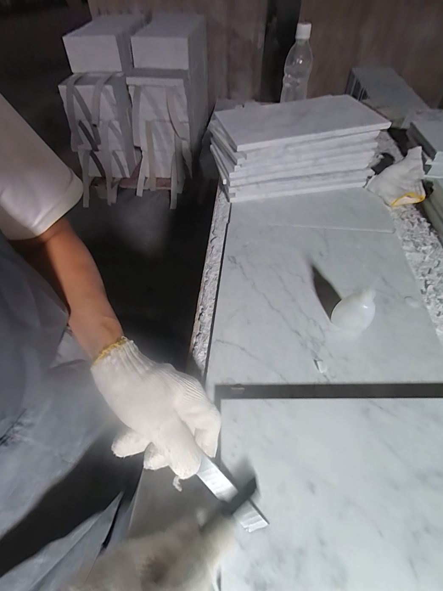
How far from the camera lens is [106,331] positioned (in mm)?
263

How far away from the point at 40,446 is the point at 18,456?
0.62 inches

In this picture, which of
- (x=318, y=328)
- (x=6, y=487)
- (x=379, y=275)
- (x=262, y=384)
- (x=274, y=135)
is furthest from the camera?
(x=274, y=135)

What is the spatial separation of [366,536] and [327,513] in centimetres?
3.3

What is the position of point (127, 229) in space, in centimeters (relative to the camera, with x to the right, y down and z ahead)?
(-62.2, -44.1, 176.5)

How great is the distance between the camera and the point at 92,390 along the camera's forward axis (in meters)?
0.28

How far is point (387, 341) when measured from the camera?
1.176ft

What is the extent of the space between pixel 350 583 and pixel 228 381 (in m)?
0.19

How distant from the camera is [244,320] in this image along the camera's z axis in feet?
1.23

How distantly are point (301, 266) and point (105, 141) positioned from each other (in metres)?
1.70

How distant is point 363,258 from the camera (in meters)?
0.44

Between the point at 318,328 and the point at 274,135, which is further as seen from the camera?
the point at 274,135

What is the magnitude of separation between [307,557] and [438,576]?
0.337 feet

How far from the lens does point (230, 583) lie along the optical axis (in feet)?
0.69

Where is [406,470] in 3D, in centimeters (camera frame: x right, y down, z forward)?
(17.8, 16.8, 25.5)

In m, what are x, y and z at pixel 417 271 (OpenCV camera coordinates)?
(0.326, -0.041, 0.441)

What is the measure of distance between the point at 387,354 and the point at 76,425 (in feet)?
1.23

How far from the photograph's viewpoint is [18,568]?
243mm

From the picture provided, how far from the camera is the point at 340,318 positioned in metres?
0.36

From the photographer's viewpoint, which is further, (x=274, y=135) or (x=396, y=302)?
(x=274, y=135)

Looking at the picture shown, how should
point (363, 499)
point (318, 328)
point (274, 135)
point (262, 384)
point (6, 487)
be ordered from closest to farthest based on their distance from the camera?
point (6, 487), point (363, 499), point (262, 384), point (318, 328), point (274, 135)

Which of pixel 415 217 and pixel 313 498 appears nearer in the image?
pixel 313 498

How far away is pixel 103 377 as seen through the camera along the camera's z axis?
23.7 cm
